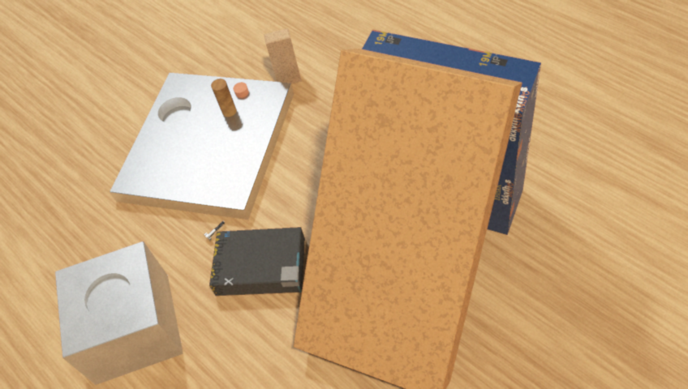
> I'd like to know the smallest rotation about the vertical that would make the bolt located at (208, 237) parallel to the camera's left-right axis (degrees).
49 deg
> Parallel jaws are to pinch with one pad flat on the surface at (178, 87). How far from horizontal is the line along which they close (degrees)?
90 deg
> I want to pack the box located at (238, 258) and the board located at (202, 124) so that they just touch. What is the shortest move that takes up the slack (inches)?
0.8 inches
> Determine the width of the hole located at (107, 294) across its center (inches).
1.3 inches
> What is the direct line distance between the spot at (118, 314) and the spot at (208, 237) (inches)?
4.1 inches
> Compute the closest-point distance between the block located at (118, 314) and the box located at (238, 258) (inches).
1.3 inches
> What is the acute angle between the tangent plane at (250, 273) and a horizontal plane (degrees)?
0 deg
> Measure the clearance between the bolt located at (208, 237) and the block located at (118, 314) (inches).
1.6 inches
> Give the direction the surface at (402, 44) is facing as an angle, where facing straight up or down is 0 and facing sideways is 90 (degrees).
0 deg
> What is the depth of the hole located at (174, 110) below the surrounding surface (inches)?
0.5 inches
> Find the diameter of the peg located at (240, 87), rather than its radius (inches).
0.5 inches
